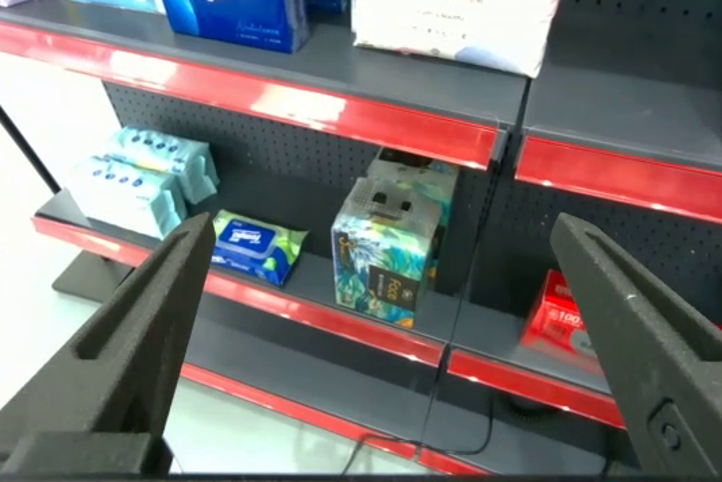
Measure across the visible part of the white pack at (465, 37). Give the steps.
True size ≈ 19.4 cm
Endpoints: (356, 37), (547, 37)
Apparent size = 547 − 356 = 191 px
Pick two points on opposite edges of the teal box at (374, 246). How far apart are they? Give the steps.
True size ≈ 13.3 cm
Endpoints: (333, 233), (426, 263)
Apparent size = √((426 − 333)² + (263 − 233)²) = 98 px
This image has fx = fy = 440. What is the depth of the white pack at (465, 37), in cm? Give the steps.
Distance from the camera = focal length × true size / apparent size = 440 × 19.4 / 191 = 44.7 cm
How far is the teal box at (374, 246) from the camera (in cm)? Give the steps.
Distance from the camera = focal length × true size / apparent size = 440 × 13.3 / 98 = 59.7 cm
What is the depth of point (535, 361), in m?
0.677
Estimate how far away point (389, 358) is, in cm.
106.3
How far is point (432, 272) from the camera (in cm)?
75.9
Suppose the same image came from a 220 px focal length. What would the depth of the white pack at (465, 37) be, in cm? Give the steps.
Distance from the camera = focal length × true size / apparent size = 220 × 19.4 / 191 = 22.3 cm
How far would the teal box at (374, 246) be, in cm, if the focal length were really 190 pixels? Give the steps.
Distance from the camera = focal length × true size / apparent size = 190 × 13.3 / 98 = 25.8 cm
